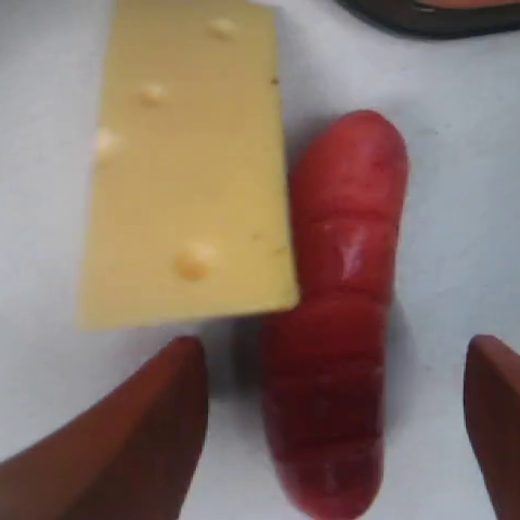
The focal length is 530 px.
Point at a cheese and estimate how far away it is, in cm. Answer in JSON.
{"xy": [187, 241], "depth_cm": 8.4}
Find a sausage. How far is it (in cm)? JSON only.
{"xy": [323, 356], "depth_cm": 11.1}
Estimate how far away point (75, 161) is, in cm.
11.5
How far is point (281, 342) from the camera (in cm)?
11.3
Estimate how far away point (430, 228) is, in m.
0.143
